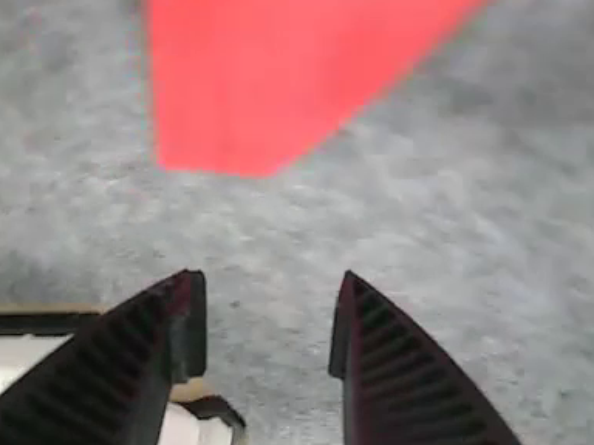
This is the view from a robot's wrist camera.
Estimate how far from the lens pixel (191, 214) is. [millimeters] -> It's about 204 millimeters away.
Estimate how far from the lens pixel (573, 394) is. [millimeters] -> It's about 248 millimeters away.
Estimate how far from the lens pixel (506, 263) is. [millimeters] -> It's about 210 millimeters away.
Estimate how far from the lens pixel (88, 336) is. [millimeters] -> It's about 107 millimeters away.
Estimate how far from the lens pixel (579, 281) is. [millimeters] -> It's about 213 millimeters away.
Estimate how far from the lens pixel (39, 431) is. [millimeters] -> It's about 89 millimeters away.
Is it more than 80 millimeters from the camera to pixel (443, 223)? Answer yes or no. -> yes
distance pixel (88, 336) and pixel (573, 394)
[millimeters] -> ~193 millimeters
